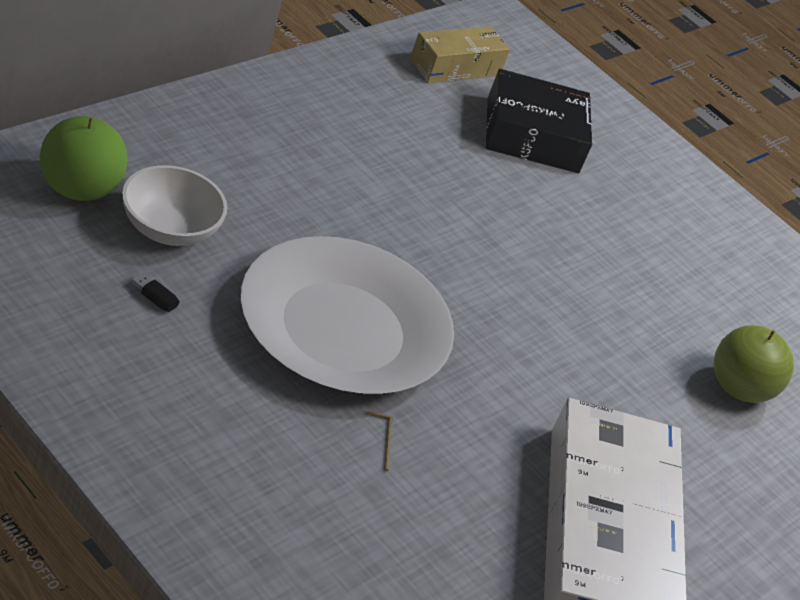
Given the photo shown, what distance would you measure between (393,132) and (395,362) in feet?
1.004

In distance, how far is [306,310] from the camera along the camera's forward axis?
4.204 ft

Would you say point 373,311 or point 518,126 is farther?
point 518,126

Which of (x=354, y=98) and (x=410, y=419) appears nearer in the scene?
(x=410, y=419)

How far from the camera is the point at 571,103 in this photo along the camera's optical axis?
1.539 metres

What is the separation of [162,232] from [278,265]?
0.098 m

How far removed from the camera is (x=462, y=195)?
1.451m

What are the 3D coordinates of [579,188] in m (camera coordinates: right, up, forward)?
(0.169, 0.105, 1.507)

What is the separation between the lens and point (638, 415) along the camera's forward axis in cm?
130.5

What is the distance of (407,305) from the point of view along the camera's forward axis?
1310 mm

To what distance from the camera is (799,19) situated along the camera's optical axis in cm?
324.2

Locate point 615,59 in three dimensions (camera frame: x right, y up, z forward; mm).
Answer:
(396, 442, 2941)

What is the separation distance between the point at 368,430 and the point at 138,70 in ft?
2.833

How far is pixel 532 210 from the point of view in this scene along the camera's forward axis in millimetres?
1463

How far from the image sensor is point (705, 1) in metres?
3.190

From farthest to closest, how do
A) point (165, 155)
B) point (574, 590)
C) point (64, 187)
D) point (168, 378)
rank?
1. point (165, 155)
2. point (64, 187)
3. point (168, 378)
4. point (574, 590)

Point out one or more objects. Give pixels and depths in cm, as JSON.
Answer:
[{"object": "bowl", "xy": [174, 204], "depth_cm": 132.9}, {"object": "plate", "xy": [347, 314], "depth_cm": 129.1}]

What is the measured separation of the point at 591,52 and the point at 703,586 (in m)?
1.872
